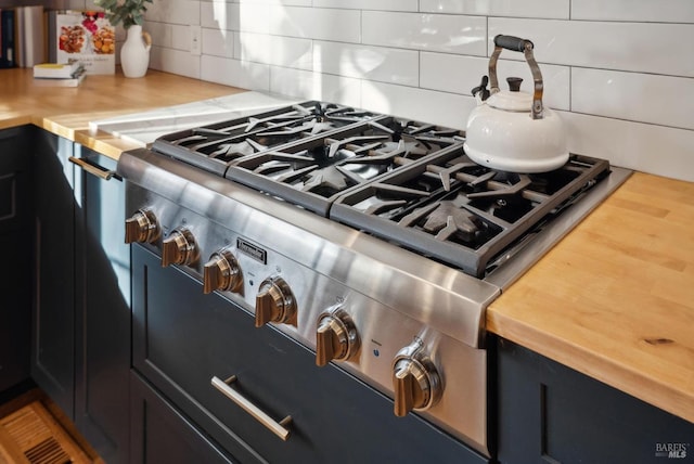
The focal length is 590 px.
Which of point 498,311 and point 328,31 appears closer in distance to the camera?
point 498,311

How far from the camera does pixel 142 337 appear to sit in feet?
4.51

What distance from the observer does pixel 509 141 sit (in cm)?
104

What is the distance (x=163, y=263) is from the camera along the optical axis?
1145 millimetres

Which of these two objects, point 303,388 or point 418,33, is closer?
point 303,388

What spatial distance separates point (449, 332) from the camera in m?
0.73

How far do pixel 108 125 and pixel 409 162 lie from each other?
0.79 metres

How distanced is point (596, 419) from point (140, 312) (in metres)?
1.04

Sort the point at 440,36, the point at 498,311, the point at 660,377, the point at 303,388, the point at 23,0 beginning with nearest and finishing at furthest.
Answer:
1. the point at 660,377
2. the point at 498,311
3. the point at 303,388
4. the point at 440,36
5. the point at 23,0

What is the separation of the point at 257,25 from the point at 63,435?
1458 mm

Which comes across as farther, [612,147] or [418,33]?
[418,33]

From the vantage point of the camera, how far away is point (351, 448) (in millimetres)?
918

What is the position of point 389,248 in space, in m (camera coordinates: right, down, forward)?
(0.06, 0.02, 0.83)

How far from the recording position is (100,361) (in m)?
1.56

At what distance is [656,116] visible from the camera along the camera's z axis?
1.16 meters

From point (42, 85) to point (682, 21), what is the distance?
1918mm

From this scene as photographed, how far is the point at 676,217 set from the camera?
973mm

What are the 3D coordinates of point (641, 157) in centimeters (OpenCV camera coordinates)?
(60, -15, 119)

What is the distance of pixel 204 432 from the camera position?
4.01 ft

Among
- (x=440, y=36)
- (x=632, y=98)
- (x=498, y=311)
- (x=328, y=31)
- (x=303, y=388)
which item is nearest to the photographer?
(x=498, y=311)

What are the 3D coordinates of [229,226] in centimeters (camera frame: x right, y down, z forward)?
(-21, -1, 103)

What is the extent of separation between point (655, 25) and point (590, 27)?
123 millimetres

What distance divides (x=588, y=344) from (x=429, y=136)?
810mm
